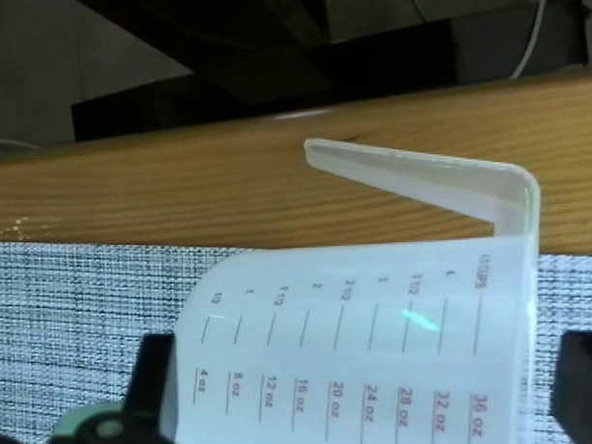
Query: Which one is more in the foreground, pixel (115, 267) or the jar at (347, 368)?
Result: jar at (347, 368)
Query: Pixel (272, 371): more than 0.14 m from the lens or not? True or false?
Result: true
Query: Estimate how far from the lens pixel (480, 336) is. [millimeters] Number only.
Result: 206
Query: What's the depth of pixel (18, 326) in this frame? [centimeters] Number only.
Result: 36.7
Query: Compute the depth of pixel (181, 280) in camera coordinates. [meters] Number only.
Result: 0.345
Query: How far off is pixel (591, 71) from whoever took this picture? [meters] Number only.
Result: 0.311
